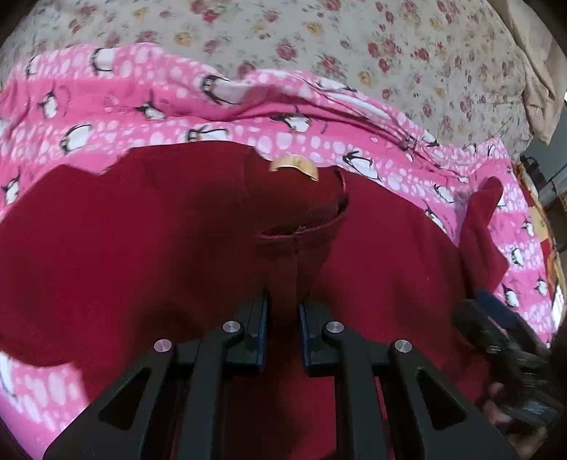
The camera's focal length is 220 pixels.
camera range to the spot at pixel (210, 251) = 14.1 centimetres
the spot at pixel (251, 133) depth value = 23.2 centimetres
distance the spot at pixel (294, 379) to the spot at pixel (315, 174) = 17.9 centimetres
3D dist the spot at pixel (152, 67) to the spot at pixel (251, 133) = 15.4 centimetres
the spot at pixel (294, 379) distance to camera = 11.1 centimetres
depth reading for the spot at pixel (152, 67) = 17.4 centimetres
